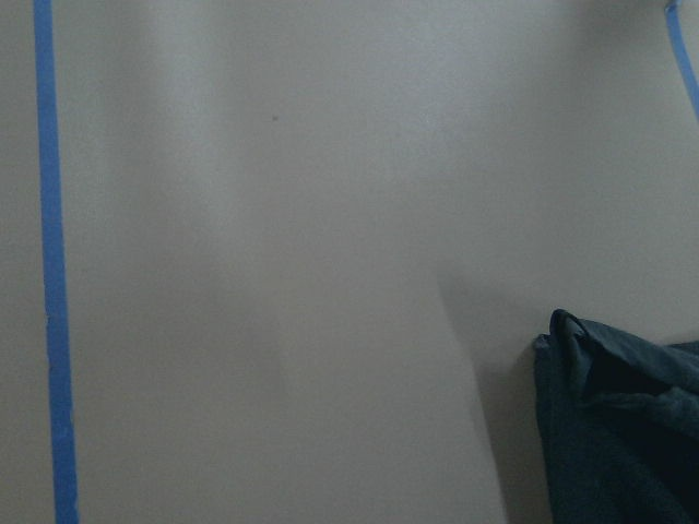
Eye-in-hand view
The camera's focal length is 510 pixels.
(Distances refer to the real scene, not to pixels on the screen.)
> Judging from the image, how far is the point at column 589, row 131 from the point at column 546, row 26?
roughly 7.9 cm
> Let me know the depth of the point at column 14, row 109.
roughly 27.5 cm
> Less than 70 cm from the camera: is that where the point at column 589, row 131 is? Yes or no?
yes
